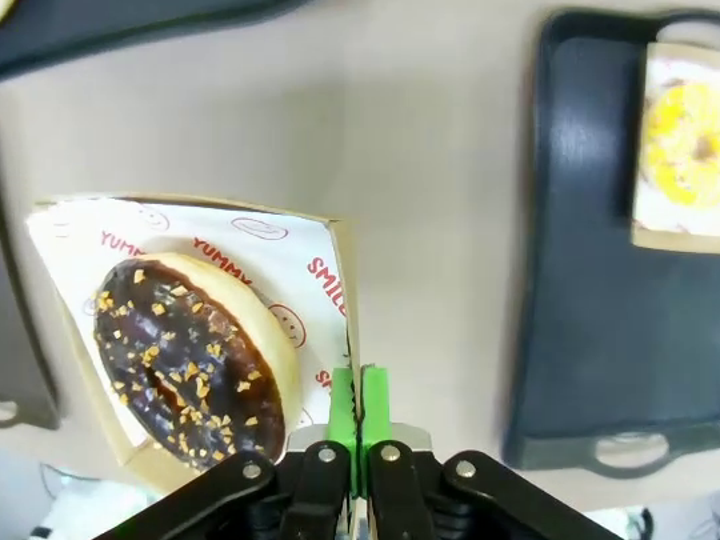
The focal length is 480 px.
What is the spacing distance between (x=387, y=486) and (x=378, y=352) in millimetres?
317

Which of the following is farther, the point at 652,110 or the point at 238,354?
the point at 652,110

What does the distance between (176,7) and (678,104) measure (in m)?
0.37

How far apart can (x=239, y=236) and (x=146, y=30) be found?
28.5cm

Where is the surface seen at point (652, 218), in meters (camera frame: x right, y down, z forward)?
(0.208, -0.036, 0.299)

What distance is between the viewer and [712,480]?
1.435ft

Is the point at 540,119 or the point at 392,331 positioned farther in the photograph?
the point at 392,331

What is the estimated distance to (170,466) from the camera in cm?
19.7

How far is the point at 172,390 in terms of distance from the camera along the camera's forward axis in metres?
0.15

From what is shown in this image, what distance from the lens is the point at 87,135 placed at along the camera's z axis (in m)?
0.36

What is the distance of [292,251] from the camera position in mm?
138

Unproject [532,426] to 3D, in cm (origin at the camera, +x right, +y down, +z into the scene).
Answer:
(16.1, 14.5, 41.5)

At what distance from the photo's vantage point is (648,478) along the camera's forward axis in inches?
17.31

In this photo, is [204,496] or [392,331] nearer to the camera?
[204,496]

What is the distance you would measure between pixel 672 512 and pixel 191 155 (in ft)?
7.33

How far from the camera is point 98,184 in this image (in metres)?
0.38

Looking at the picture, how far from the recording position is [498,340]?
1.278ft
